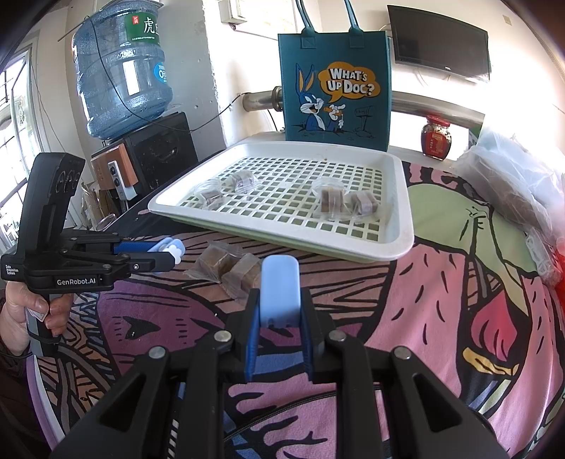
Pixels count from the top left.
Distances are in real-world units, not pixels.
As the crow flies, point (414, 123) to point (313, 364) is 38 inches.
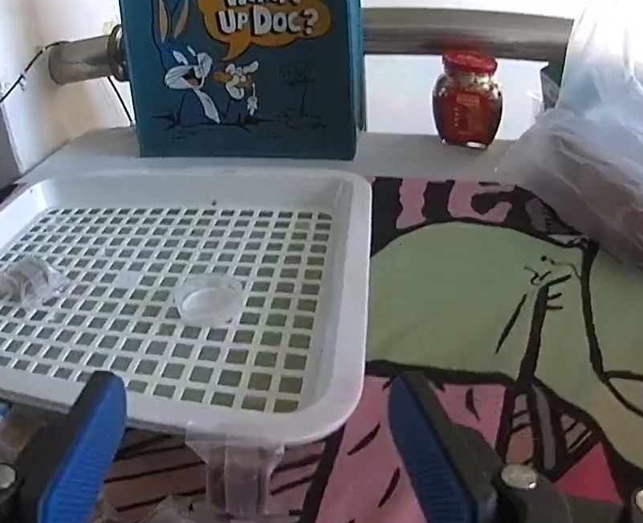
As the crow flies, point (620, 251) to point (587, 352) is 4 inches.
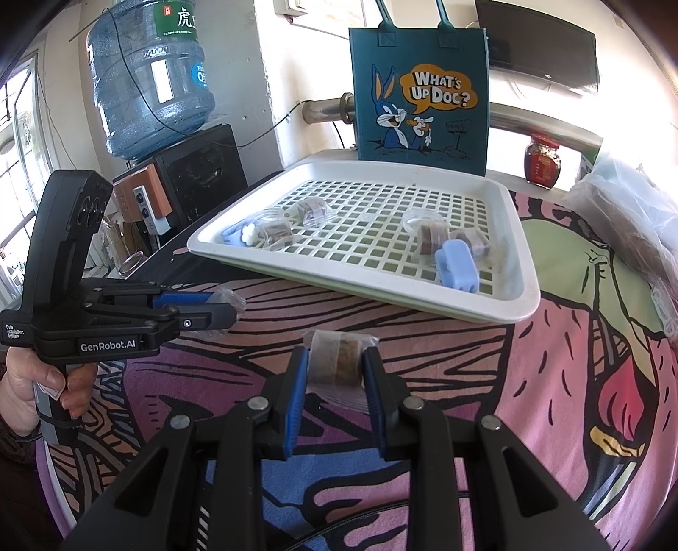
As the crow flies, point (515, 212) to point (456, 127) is 10 inches.
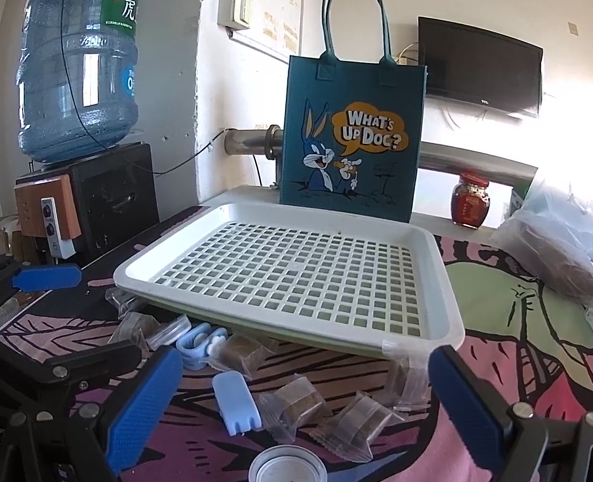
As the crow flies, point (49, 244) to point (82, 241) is 3 inches.
